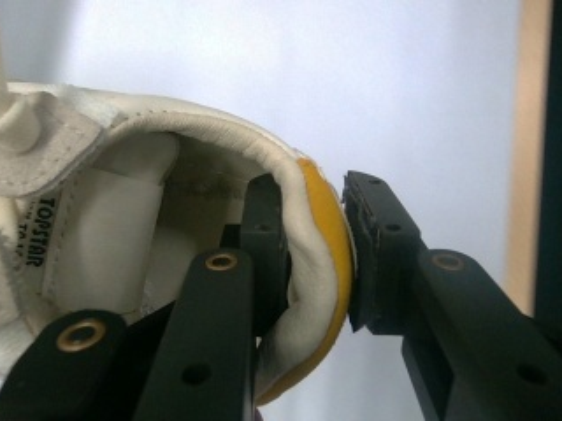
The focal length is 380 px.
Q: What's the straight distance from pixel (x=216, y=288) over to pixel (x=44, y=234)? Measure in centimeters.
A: around 4.2 cm
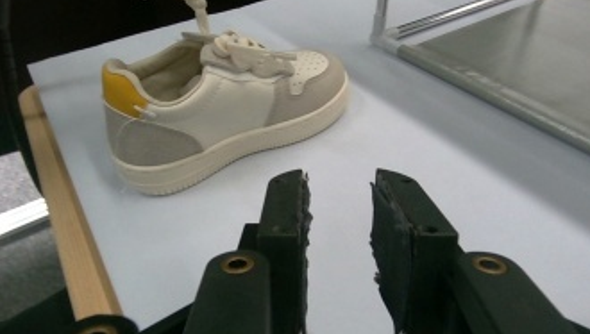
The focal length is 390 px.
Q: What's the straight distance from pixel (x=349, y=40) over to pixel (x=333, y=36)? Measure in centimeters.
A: around 1.7 cm
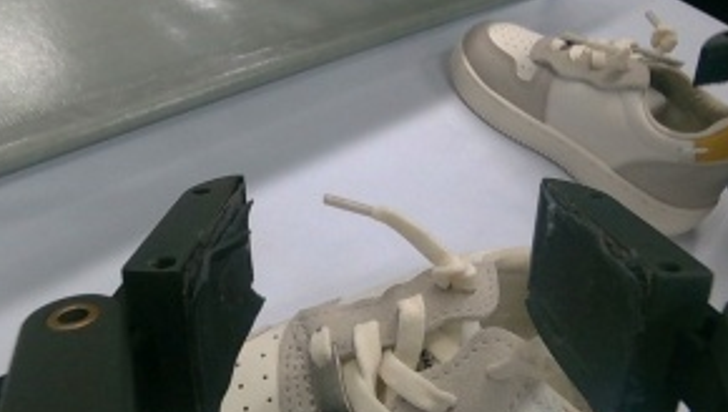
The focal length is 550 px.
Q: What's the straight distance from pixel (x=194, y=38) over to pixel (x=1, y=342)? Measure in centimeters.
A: around 18.6 cm
